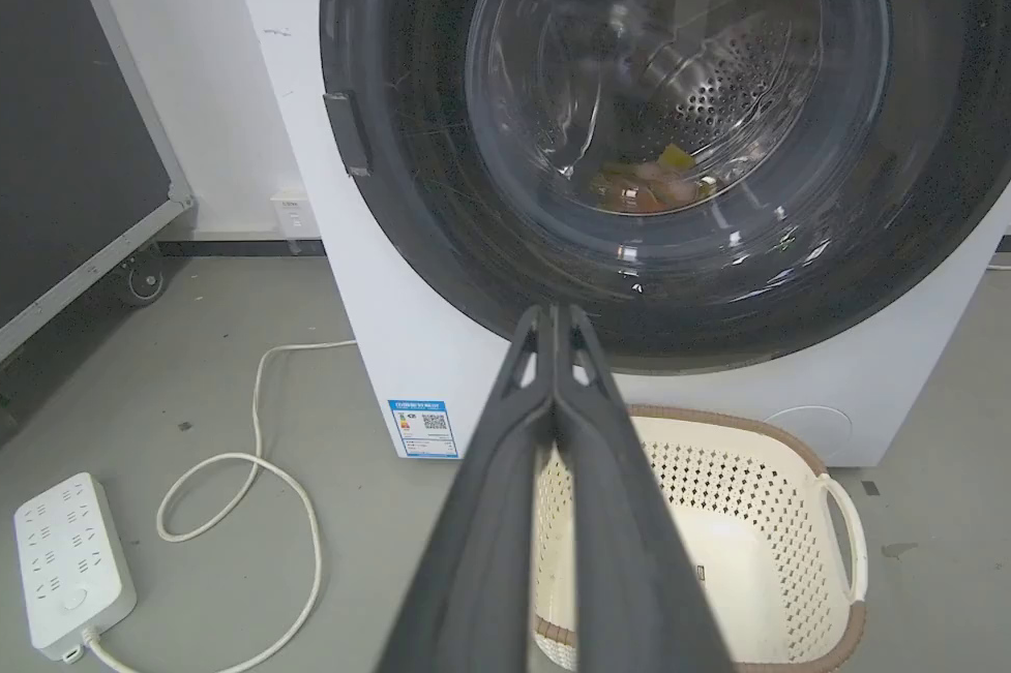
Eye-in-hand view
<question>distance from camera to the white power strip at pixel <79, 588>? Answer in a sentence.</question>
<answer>The distance from the camera to the white power strip at pixel <79, 588> is 0.543 m.</answer>
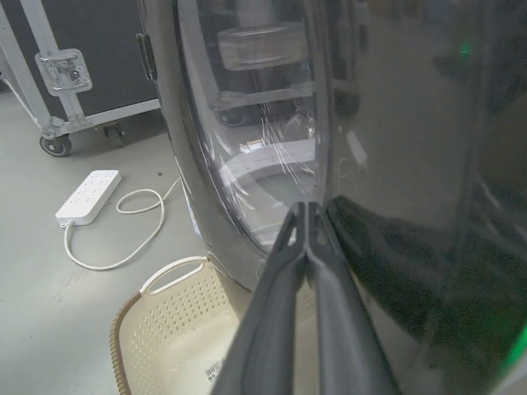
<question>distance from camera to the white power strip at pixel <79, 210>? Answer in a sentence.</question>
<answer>The distance from the camera to the white power strip at pixel <79, 210> is 0.756 m.</answer>
